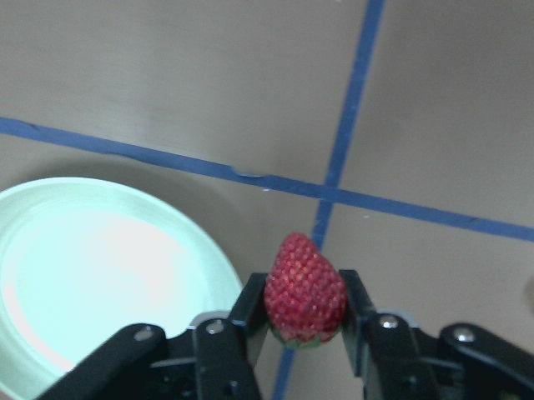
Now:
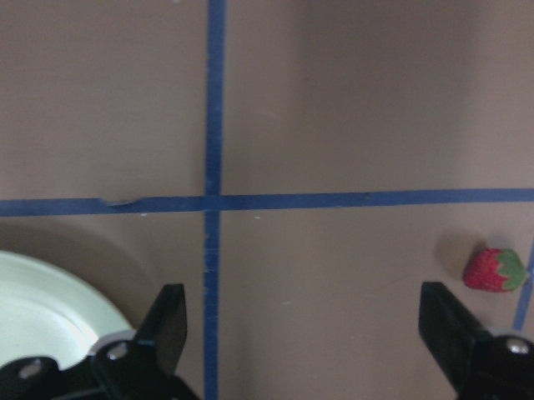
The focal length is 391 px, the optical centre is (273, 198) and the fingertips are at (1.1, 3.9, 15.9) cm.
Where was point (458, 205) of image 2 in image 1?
out of view
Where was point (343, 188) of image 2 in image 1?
[453, 208]
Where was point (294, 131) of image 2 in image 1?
[419, 144]
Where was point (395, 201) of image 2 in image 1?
[500, 231]
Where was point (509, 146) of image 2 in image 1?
out of view
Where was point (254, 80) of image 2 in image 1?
[393, 88]
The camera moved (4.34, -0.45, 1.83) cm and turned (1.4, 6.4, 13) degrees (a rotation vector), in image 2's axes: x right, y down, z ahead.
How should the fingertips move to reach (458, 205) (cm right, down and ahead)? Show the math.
In image 1: out of view, so can't triangulate
Depth by eye ≈ 26.7 cm
Right of the camera = (x - centre x) × depth / focal length = (458 - 273) × 26.7 / 391 = 12.6 cm
Down from the camera = (y - centre y) × depth / focal length = (205 - 198) × 26.7 / 391 = 0.5 cm
From the fingertips = (right, down, depth) - fingertips = (12.6, 0.5, 26.7) - (1.1, 3.9, 15.9) = (11.5, -3.4, 10.8) cm
Would closing now pinch that exact spot? no
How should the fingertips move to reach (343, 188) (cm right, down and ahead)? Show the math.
In image 1: (453, 208)
Lens distortion: small
Corrected for the turn = (453, 208) rotated by (-1.4, -6.4, -13) degrees = (402, 183)
Parallax in x = 402 - 343 = 59 px
Pixels from centre = 402 - 273 = 129 px
Depth = (focal length × move right - pixels from centre × move ahead) / parallax = (391 × 4.34 - 129 × 1.83) / 59 = (1696.94 - 236.07) / 59 = 1460.87 / 59 = 24.8 cm
Right of the camera = (x - centre x) × depth / focal length = (343 - 273) × 24.8 / 391 = 4.4 cm
Down from the camera = (y - centre y) × depth / focal length = (188 - 198) × 24.8 / 391 = -0.6 cm
From the fingertips = (right, down, depth) - fingertips = (4.4, -0.6, 24.8) - (1.1, 3.9, 15.9) = (3.3, -4.5, 8.9) cm
Would closing now pinch that exact spot? no
